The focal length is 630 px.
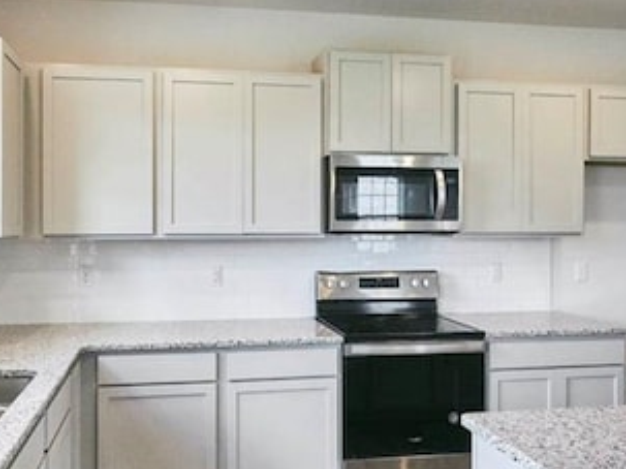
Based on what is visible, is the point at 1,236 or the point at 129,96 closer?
the point at 1,236

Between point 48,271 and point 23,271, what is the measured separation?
125 mm

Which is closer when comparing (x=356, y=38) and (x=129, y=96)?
(x=129, y=96)

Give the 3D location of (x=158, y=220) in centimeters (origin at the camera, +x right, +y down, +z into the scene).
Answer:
(-77, -7, 307)

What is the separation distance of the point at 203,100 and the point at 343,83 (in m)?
0.71

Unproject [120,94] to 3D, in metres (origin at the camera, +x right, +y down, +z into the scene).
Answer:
(-0.94, -0.68, 3.03)

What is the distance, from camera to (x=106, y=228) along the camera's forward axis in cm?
301

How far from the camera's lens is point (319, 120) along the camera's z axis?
10.7 ft

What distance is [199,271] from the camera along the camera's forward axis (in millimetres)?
3433

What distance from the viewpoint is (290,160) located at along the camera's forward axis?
3.23 meters

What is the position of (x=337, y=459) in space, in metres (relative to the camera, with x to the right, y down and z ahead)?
(0.11, 1.07, 2.99)

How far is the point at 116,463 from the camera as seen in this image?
274 cm

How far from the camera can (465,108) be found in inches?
136

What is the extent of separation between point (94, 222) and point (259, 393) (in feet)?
3.74

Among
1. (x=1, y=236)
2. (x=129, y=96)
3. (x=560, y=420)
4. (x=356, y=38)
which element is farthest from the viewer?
(x=356, y=38)

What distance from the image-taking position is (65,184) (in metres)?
2.97

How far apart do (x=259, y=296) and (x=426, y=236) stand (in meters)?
1.02

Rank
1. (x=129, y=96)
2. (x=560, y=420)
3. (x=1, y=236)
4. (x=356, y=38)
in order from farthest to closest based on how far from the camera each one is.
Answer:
(x=356, y=38) → (x=129, y=96) → (x=1, y=236) → (x=560, y=420)

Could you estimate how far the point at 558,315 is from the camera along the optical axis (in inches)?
148

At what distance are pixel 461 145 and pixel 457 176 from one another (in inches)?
7.9

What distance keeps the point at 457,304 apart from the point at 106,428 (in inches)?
82.3

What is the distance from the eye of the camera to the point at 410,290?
3.63m

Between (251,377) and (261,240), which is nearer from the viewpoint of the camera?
(251,377)
